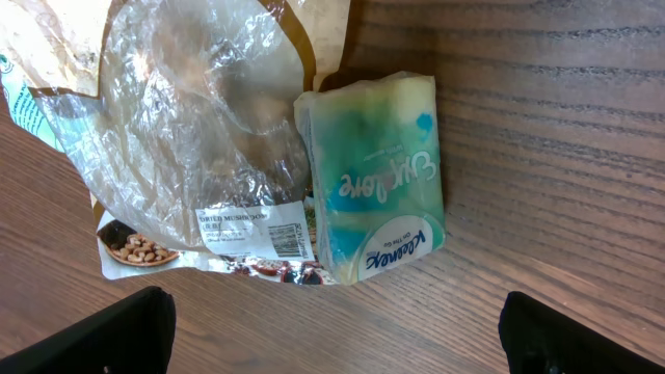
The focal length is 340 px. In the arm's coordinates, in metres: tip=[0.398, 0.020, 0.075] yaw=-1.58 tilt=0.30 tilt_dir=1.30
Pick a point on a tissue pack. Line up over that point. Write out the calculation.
Tissue pack: pixel (379, 178)
Spot straight below the gripper: (356, 247)
Error right in the picture ≈ 0.005 m
Error up in the picture ≈ 0.024 m
Picture right, in the arm's axes = (cos(yaw), sin(yaw)) = (cos(-1.58), sin(-1.58)) = (-0.009, -1.000)
Picture up, in the arm's axes = (-sin(yaw), cos(yaw)) = (1.000, -0.009)
Move = error right × picture right + error up × picture up = 0.005 × (-0.009, -1.000) + 0.024 × (1.000, -0.009) = (0.024, -0.005) m
Goal = tip + move = (0.398, 0.020) + (0.024, -0.005) = (0.422, 0.015) m
Distance to move = √(0.024² + (-0.005)²) = 0.025 m
Lined up to begin with (within 0.02 m)? 0.025 ≥ 0.02, so no
